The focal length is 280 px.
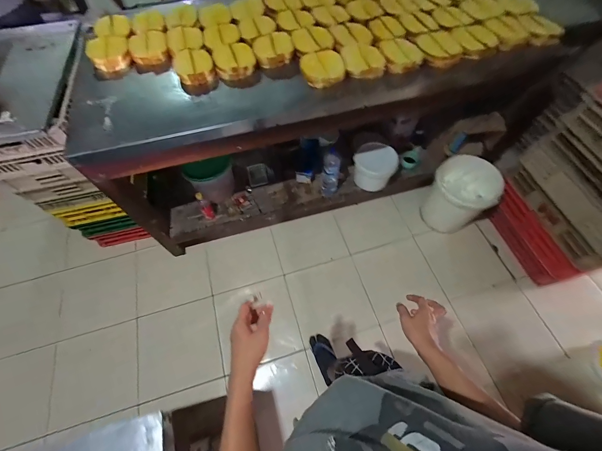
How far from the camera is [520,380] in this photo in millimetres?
1456

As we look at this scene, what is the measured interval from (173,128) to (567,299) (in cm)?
205.1

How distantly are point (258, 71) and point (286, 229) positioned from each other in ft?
2.911

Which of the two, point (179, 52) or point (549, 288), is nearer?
point (179, 52)

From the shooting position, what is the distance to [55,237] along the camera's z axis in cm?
161.9

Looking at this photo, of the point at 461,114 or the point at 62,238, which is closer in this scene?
the point at 461,114

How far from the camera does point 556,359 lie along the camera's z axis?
53.74 inches

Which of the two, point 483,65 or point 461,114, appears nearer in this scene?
point 483,65

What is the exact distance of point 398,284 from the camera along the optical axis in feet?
4.956

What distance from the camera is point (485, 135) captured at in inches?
55.53

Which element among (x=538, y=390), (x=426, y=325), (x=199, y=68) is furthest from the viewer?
(x=538, y=390)

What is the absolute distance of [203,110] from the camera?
1090 millimetres

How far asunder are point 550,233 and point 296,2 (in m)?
1.597

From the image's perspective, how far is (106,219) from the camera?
4.756 feet

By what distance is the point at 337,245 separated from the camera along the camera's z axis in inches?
64.89

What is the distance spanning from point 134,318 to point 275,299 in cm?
75.3

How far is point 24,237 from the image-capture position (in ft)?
5.389

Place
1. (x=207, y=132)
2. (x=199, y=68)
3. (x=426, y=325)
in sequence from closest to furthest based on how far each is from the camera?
(x=426, y=325)
(x=199, y=68)
(x=207, y=132)

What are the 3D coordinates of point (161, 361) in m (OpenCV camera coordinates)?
(-0.719, 0.698, 1.421)

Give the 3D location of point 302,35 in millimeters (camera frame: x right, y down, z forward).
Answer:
(6, -743, 1082)

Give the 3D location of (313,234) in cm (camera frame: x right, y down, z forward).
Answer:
(7.5, 5.7, 168.4)

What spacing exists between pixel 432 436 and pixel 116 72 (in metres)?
1.395

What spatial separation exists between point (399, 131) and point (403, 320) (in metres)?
1.354
